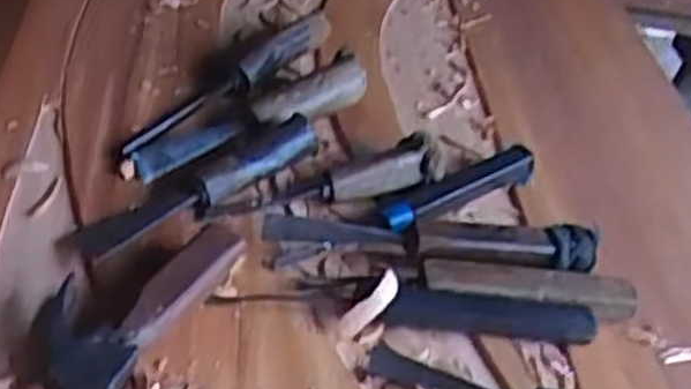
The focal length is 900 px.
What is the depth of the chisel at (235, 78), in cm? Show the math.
Edges: (119, 147), (329, 24)
Physical size ≈ 19.8 cm
Apparent size = √((329 − 119)² + (147 − 24)²) = 243 px
Distance from the camera = focal length × physical size / apparent size = 900 × 19.8 / 243 = 73.3 cm
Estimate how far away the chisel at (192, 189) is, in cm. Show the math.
Edges: (78, 255), (314, 129)
Physical size ≈ 18.6 cm
Apparent size = √((314 − 78)² + (255 − 129)²) = 268 px
Distance from the camera = focal length × physical size / apparent size = 900 × 18.6 / 268 = 62.5 cm
